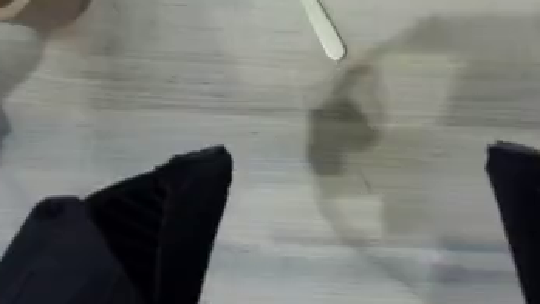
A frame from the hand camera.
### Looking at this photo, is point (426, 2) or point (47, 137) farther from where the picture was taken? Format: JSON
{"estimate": "point (47, 137)"}

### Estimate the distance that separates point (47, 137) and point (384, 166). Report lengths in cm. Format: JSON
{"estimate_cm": 24}

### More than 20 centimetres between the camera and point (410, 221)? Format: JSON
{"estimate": true}

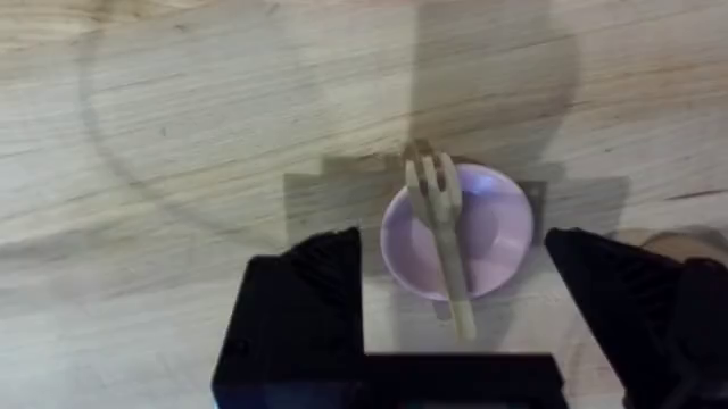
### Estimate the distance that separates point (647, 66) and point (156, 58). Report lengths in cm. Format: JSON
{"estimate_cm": 23}

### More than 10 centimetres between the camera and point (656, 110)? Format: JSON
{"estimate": true}

